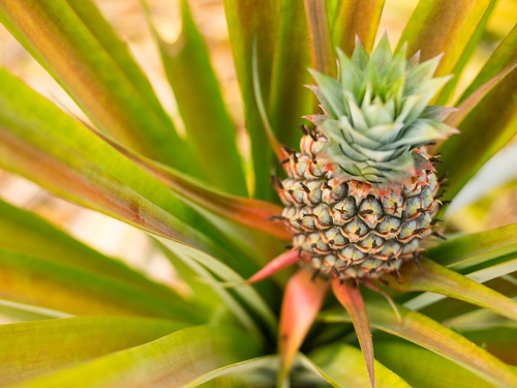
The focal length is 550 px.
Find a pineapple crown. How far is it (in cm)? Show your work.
Pixel: (381, 115)
Opposite edges: (366, 181), (387, 36)
Span in the image = sqrt((387 - 366)^2 + (181 - 36)^2) = 147 px
Physical span ≈ 9.2 cm
Depth = focal length * physical span / span in the image = 550 * 9.2 / 147 = 34.4 cm
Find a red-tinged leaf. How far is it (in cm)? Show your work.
Pixel: (211, 197)
Opposite edges: (95, 132), (290, 234)
Span in the image = sqrt((290 - 95)^2 + (234 - 132)^2) = 220 px
Physical span ≈ 15.5 cm
Depth = focal length * physical span / span in the image = 550 * 15.5 / 220 = 38.8 cm
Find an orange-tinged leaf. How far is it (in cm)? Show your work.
Pixel: (298, 315)
Opposite edges: (278, 385), (311, 271)
Span in the image = sqrt((311 - 278)^2 + (385 - 271)^2) = 119 px
Physical span ≈ 8.8 cm
Depth = focal length * physical span / span in the image = 550 * 8.8 / 119 = 40.7 cm
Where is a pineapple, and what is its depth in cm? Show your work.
Pixel: (367, 166)
Opposite edges: (340, 275), (386, 35)
Span in the image = sqrt((386 - 340)^2 + (275 - 35)^2) = 244 px
Physical span ≈ 16.0 cm
Depth = focal length * physical span / span in the image = 550 * 16.0 / 244 = 36.1 cm
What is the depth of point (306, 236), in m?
0.390
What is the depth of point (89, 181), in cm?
29.8
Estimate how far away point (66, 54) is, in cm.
38.9
